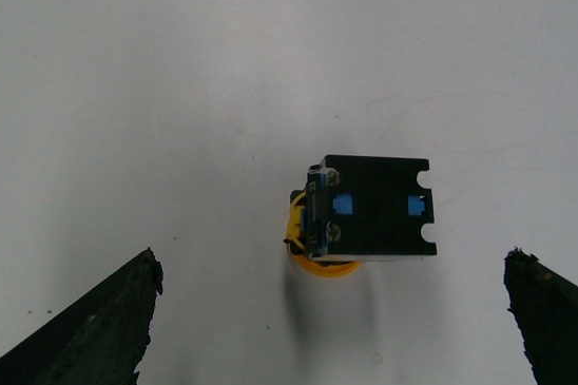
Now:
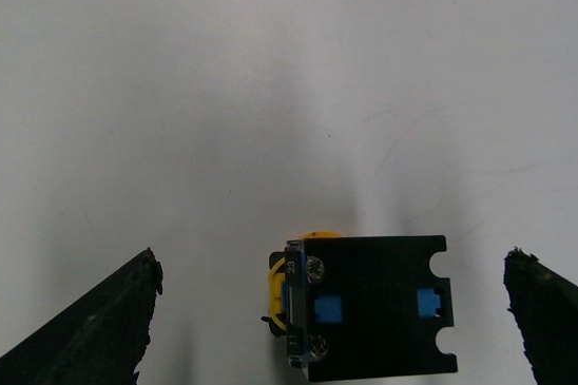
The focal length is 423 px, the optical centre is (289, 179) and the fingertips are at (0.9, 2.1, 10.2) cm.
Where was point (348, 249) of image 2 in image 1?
[357, 164]
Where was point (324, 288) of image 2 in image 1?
[340, 189]
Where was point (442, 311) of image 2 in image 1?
[425, 213]
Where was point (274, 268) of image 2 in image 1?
[294, 201]
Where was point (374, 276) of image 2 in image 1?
[376, 184]
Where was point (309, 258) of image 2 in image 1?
[328, 170]
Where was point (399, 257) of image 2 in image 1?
[394, 172]
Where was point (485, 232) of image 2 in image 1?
[465, 200]
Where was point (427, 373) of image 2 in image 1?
[413, 256]
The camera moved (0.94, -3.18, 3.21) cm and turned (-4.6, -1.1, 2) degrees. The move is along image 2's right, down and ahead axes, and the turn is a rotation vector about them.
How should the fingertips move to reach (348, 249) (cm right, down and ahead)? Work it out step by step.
Same point in image 1: (357, 164)
Lens distortion: small
With the camera's turn undone = (357, 164) rotated by (4.6, 1.1, -2) degrees = (365, 127)
Parallax in y = 127 - 249 = -122 px
Pixels from centre = 127 - 179 = -52 px
Depth = (focal length * move down - pixels from centre * move ahead) / parallax = (423 * (-3.18) - (-52) * 3.21) / (-122) = (-1345.14 - (-166.92)) / (-122) = -1178.22 / (-122) = 9.7 cm
Right of the camera = (x - centre x) * depth / focal length = (348 - 289) * 9.7 / 423 = 1.4 cm
Down from the camera = (y - centre y) * depth / focal length = (249 - 179) * 9.7 / 423 = 1.6 cm
From the fingertips = (right, down, depth) - fingertips = (1.4, 1.6, 9.7) - (0.9, 2.1, 10.2) = (0.5, -0.5, -0.5) cm
Between the fingers? yes
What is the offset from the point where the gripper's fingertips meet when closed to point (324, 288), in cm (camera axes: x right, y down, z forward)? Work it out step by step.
Same point in image 1: (340, 189)
Lens distortion: small
With the camera's turn undone = (340, 189) rotated by (4.6, 1.1, -2) degrees = (348, 153)
Parallax in y = 153 - 288 = -135 px
Pixels from centre = 153 - 179 = -26 px
Depth = (focal length * move down - pixels from centre * move ahead) / parallax = (423 * (-3.18) - (-26) * 3.21) / (-135) = (-1345.14 - (-83.46)) / (-135) = -1261.68 / (-135) = 9.3 cm
Right of the camera = (x - centre x) * depth / focal length = (324 - 289) * 9.3 / 423 = 0.8 cm
Down from the camera = (y - centre y) * depth / focal length = (288 - 179) * 9.3 / 423 = 2.4 cm
From the fingertips = (right, down, depth) - fingertips = (0.8, 2.4, 9.3) - (0.9, 2.1, 10.2) = (-0.1, 0.3, -0.9) cm
Between the fingers? yes
